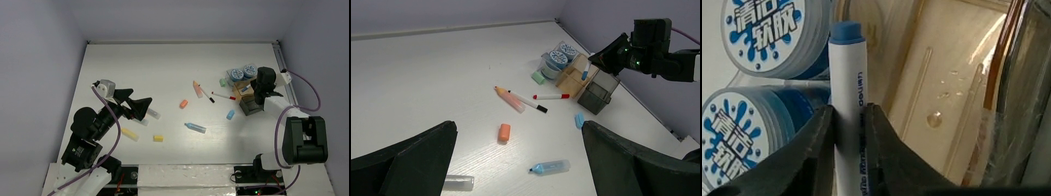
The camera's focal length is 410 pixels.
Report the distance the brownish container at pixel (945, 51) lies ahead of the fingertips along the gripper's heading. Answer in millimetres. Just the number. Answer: 71
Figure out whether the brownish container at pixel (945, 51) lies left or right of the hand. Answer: right
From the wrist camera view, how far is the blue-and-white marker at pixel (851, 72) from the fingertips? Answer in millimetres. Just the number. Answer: 19
